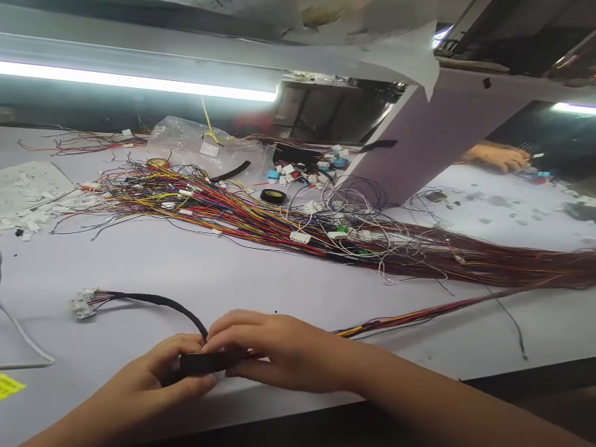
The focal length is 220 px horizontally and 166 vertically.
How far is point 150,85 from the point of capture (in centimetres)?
19.2

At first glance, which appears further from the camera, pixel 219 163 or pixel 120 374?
pixel 219 163

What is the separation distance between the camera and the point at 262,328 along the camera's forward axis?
20.6 cm

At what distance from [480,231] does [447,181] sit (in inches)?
12.97

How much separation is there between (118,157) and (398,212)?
0.781 m

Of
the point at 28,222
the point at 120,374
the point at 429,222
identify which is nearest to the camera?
the point at 120,374

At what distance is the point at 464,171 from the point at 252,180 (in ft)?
2.882

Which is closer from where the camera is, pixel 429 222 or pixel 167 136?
pixel 167 136

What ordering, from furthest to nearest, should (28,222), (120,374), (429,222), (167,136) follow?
(429,222)
(167,136)
(28,222)
(120,374)

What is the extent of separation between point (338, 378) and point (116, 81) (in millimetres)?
406

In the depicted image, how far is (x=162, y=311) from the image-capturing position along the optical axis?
290 mm

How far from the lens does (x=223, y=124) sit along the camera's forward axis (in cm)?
162.7

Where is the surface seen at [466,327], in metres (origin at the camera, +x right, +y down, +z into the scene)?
(0.255, 0.221, 0.441)

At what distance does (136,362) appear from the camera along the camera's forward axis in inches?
7.03

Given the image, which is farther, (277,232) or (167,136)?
(167,136)

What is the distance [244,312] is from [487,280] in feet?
1.747

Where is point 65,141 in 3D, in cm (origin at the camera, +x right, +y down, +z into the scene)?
(-65.5, -31.6, 49.1)

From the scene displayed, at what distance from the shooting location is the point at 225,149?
616 mm

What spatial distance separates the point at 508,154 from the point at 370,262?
3.183 feet

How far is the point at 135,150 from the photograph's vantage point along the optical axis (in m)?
0.551

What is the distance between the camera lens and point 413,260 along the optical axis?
522mm

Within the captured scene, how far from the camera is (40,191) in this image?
0.346 metres

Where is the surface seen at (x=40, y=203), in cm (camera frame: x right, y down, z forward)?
(-50.0, -5.3, 32.7)
